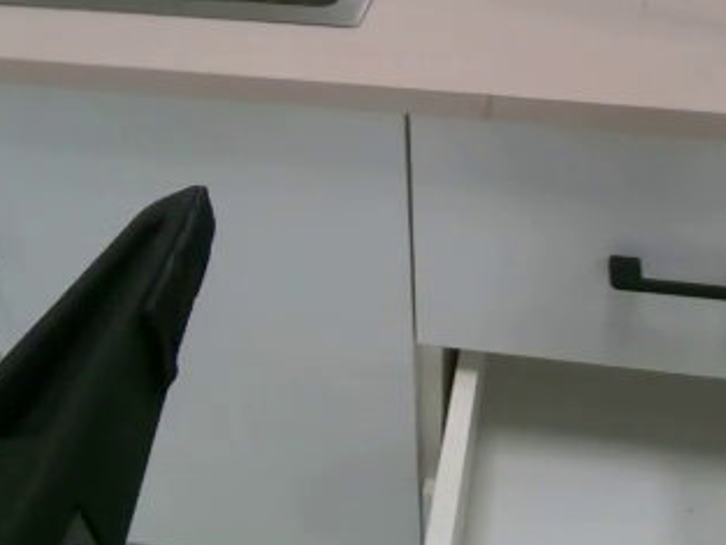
In this picture, how far from the camera is point (639, 121)? Give it in cm.
39.8 centimetres

Is point (601, 335) or point (156, 497) the nearer one?
point (601, 335)

Is point (648, 5) nearer to the point the photo was taken from than point (158, 244)? (yes/no)
no

Tell me the distance from the viewpoint to point (620, 202). Give it in cm.
45.6 centimetres

Length of the straight line joining point (601, 335) and point (335, 151)? Give it in cm.
23.3 centimetres

